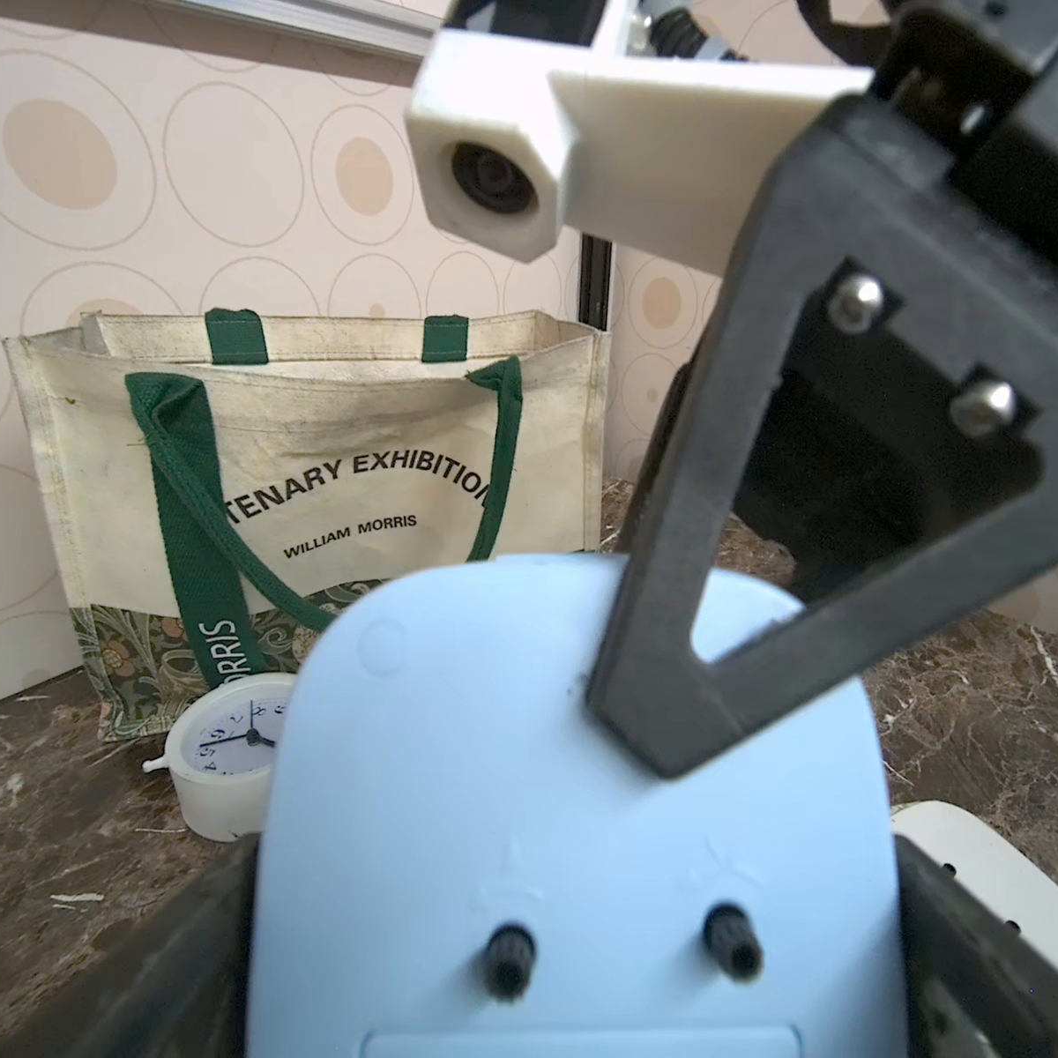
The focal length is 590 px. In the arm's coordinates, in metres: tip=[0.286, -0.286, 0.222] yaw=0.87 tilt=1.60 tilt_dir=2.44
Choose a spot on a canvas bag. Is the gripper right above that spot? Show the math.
Canvas bag: pixel (265, 465)
Going straight down, the gripper lands at: (573, 863)
Gap right in the image ≈ -0.159 m
Gap up in the image ≈ 0.229 m
Image right, in the arm's axes = (cos(yaw), sin(yaw)) = (cos(0.87), sin(0.87)) = (0.645, 0.764)
Image up, in the arm's axes = (-sin(yaw), cos(yaw)) = (-0.764, 0.645)
Move = gap right · image right + gap up · image up = -0.159 · (0.645, 0.764) + 0.229 · (-0.764, 0.645) = (-0.278, 0.026) m
Target = tip + move = (0.286, -0.286) + (-0.278, 0.026) = (0.008, -0.260) m
Length of the move = √((-0.278)² + 0.026²) = 0.279 m
Lined up (within 0.02 m)? 0.279 ≥ 0.02, so no
